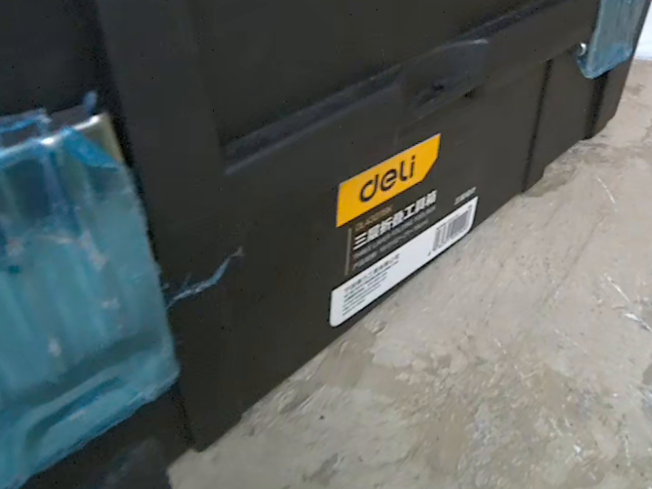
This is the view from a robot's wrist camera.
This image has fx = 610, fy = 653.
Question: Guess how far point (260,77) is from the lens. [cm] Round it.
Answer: 16 centimetres, roughly.

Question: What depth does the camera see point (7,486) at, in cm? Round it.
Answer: 16 centimetres.

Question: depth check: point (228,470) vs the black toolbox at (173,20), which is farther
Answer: Point (228,470).

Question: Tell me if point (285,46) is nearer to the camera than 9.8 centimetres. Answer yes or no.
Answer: No.

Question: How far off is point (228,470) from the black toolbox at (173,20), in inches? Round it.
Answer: Close to 6 inches.

